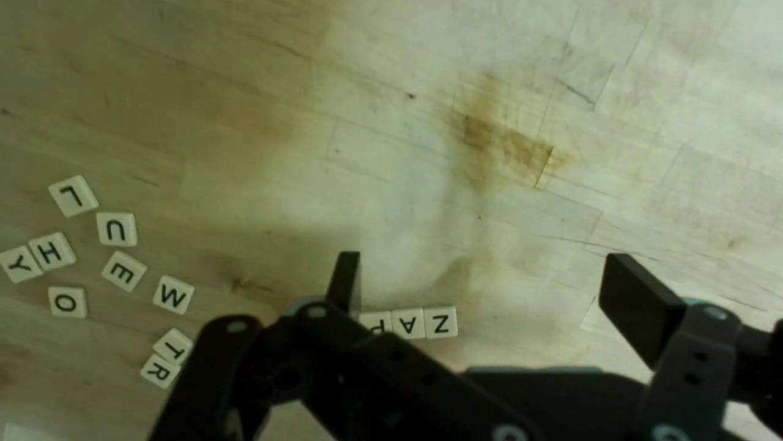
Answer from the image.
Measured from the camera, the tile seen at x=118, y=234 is 24 cm away.
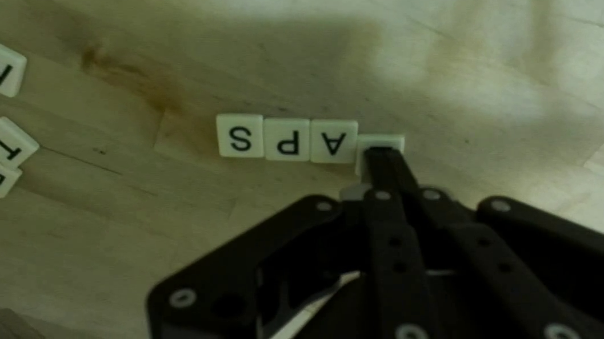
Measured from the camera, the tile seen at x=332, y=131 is 17 cm away.
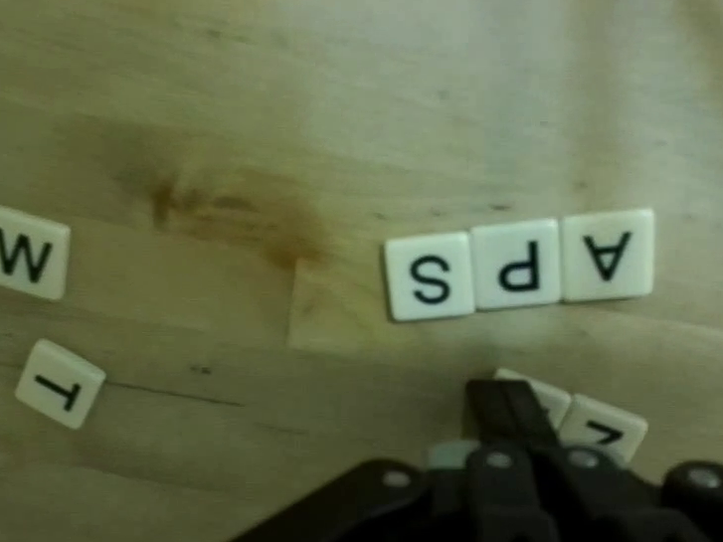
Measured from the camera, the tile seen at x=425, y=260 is 16 cm away.
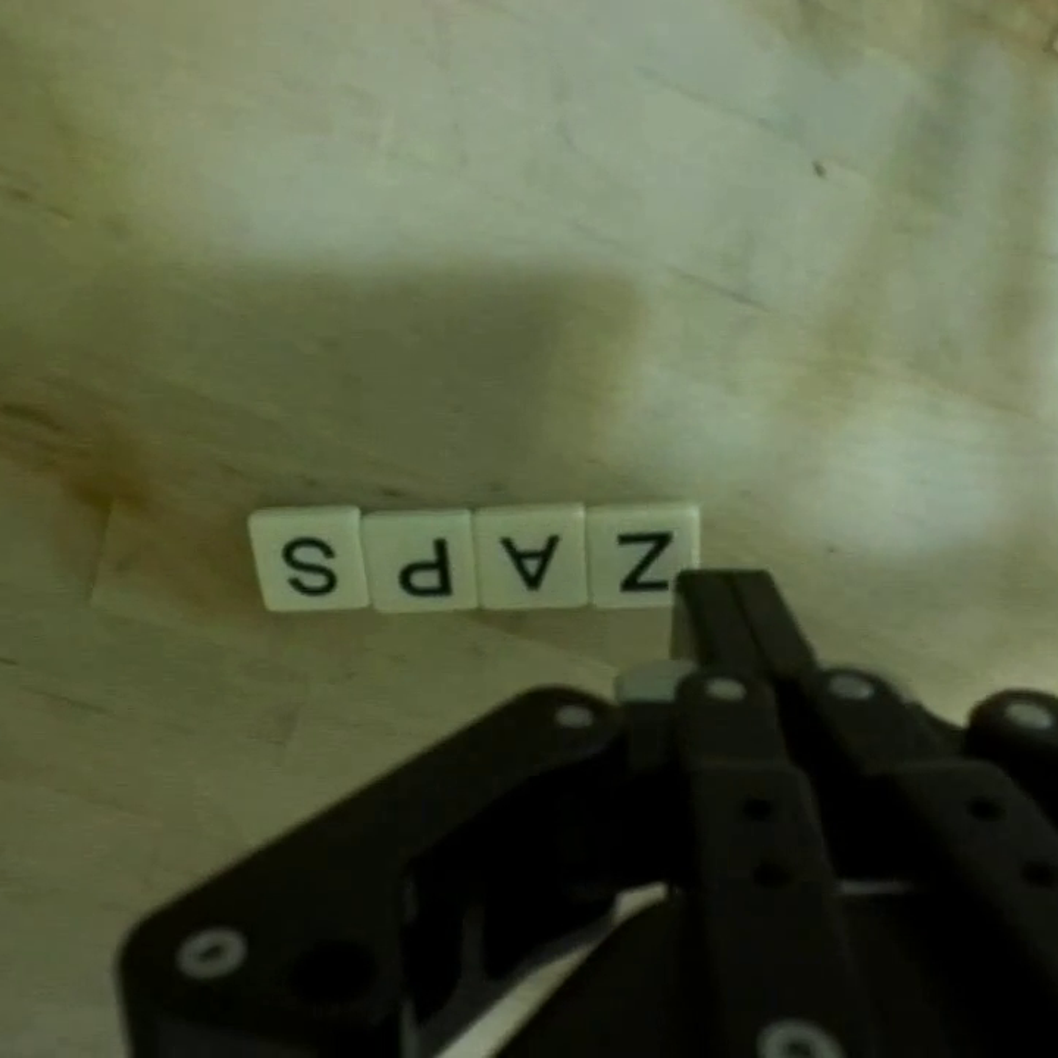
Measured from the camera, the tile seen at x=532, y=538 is 18 cm away.
